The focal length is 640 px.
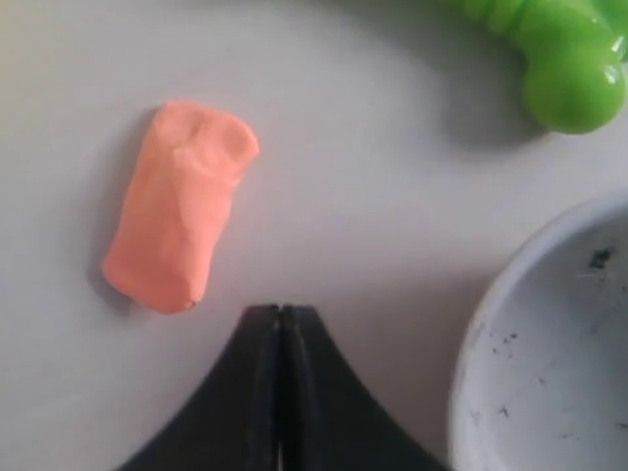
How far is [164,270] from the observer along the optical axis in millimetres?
195

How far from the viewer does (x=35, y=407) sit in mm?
204

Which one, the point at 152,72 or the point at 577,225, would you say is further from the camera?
the point at 152,72

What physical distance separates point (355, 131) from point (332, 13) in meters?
0.042

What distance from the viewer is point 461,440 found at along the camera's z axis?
0.550 ft

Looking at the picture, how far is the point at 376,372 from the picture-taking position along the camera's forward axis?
220 millimetres

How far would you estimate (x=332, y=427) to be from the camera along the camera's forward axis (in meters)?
0.079

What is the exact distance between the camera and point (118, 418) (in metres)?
0.207

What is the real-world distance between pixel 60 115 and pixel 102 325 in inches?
2.74

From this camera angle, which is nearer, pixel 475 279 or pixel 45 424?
pixel 45 424

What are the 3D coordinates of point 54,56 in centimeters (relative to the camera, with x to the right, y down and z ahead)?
(-8.6, -5.9, 20.6)

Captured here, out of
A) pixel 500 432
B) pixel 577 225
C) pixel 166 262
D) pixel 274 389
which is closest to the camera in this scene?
pixel 274 389

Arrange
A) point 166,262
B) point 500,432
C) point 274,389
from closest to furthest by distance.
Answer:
point 274,389
point 166,262
point 500,432

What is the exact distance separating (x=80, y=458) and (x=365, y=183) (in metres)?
0.127

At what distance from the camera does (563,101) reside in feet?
0.678

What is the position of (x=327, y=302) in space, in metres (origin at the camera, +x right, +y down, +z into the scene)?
(0.004, 0.022, 0.218)

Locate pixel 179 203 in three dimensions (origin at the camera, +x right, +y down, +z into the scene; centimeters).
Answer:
(-4.0, -1.0, 19.2)

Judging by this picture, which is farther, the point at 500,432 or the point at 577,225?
the point at 500,432

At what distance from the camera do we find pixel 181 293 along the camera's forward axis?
196 mm

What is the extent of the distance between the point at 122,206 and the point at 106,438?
2.89 inches

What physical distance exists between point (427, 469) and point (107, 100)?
0.173 metres

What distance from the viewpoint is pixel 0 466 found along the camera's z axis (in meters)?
0.202

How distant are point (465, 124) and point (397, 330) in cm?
7.4
